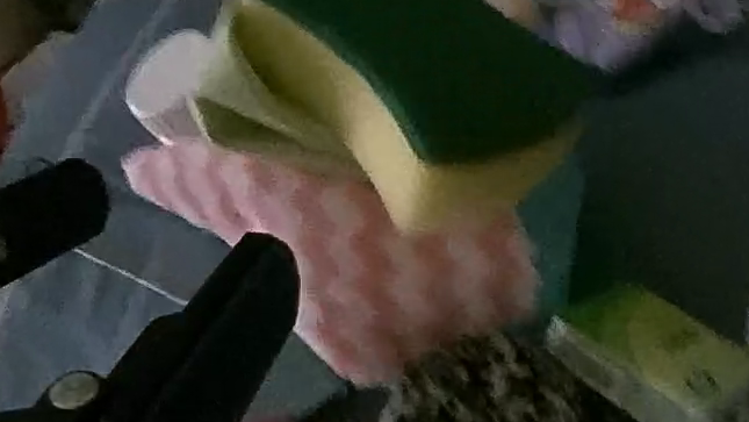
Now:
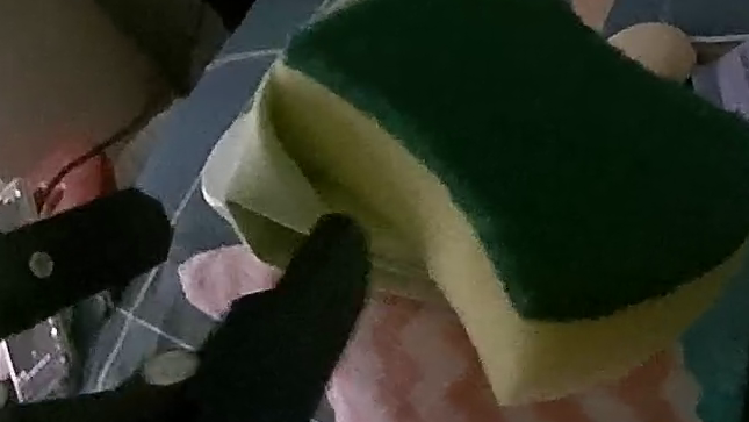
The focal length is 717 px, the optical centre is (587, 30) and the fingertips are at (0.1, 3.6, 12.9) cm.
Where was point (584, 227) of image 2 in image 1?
[457, 109]
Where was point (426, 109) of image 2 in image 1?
[349, 30]
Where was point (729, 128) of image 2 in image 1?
[564, 59]
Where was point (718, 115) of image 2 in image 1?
[556, 51]
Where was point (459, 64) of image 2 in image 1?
[370, 0]
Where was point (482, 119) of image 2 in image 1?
[388, 38]
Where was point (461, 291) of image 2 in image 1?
[372, 154]
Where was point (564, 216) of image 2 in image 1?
[444, 102]
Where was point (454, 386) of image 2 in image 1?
[356, 236]
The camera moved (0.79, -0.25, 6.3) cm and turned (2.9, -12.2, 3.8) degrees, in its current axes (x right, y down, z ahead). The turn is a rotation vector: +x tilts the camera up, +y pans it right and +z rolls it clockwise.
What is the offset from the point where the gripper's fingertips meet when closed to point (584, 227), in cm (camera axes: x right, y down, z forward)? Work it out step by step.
In image 1: (457, 109)
Lens distortion: small
Without the rotation = (457, 109) rotated by (-2.9, 12.2, -3.8) degrees = (617, 148)
Parallax in y = 148 - 227 = -79 px
Pixels from centre = 148 - 30 = 118 px
Depth = (focal length × move down - pixels from centre × move ahead) / parallax = (717 × (-0.25) - 118 × 6.3) / (-79) = (-179.25 - 743.4) / (-79) = -922.65 / (-79) = 11.7 cm
Right of the camera = (x - centre x) × depth / focal length = (584 - 587) × 11.7 / 717 = 0.0 cm
Down from the camera = (y - centre y) × depth / focal length = (227 - 30) × 11.7 / 717 = 3.2 cm
Offset = (right, down, depth) - fingertips = (0.0, 3.2, 11.7) - (0.1, 3.6, 12.9) = (-0.1, -0.4, -1.2) cm
Is that point where the fingertips would close? yes
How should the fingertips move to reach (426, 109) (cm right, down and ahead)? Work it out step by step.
In image 1: (349, 30)
Lens distortion: too large to triangulate
Depth by eye ≈ 13.0 cm
Right of the camera = (x - centre x) × depth / focal length = (426 - 587) × 13.0 / 717 = -2.9 cm
Down from the camera = (y - centre y) × depth / focal length = (109 - 30) × 13.0 / 717 = 1.4 cm
Offset = (right, down, depth) - fingertips = (-2.9, 1.4, 13.0) - (0.1, 3.6, 12.9) = (-3.0, -2.2, 0.1) cm
Is that point where the fingertips would close? no
